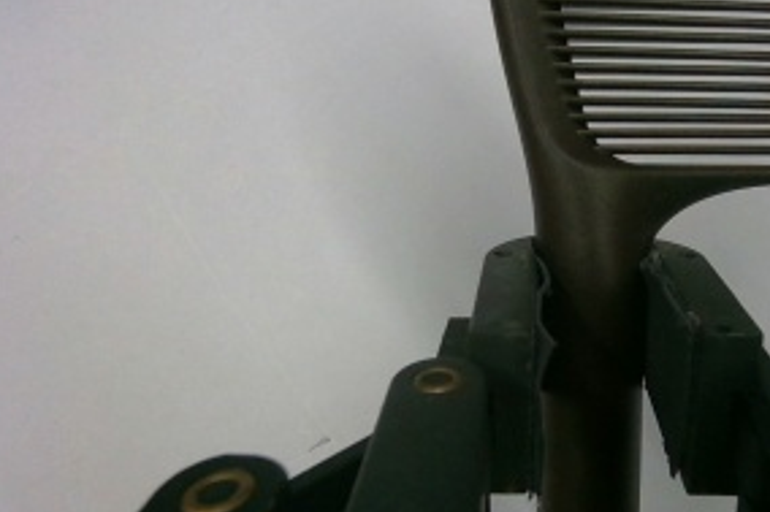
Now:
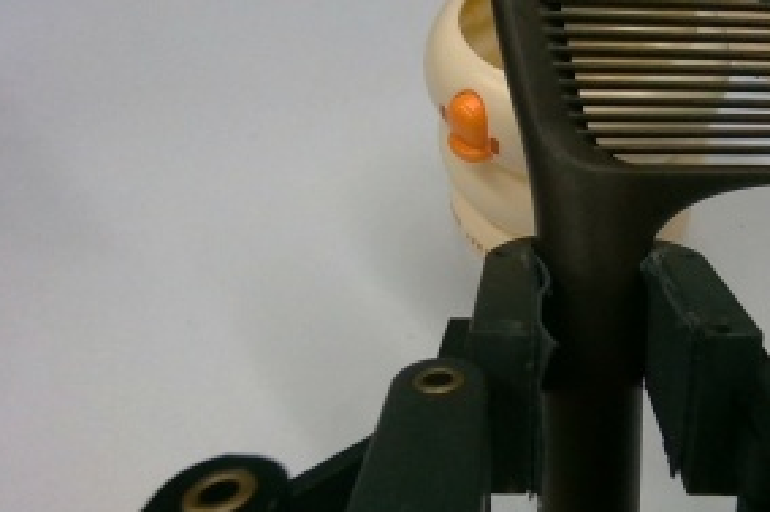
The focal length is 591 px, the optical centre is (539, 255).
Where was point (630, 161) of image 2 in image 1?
moved
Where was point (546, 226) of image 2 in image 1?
on the gripper
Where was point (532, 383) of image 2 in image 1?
on the gripper
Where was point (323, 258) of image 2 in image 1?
out of view
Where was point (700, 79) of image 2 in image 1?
moved
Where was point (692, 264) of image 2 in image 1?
on the gripper
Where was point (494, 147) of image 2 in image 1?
out of view
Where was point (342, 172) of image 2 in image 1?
out of view
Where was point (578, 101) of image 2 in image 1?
moved
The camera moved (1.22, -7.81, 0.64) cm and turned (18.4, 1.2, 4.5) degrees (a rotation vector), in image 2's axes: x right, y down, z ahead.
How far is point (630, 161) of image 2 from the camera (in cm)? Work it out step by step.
Same point in image 1: it moved, so can't triangulate
Depth by eye ≈ 9.8 cm
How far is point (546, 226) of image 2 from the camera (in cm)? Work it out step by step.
Same point in image 1: it moves with the camera, so can't triangulate
Depth by eye ≈ 9.8 cm
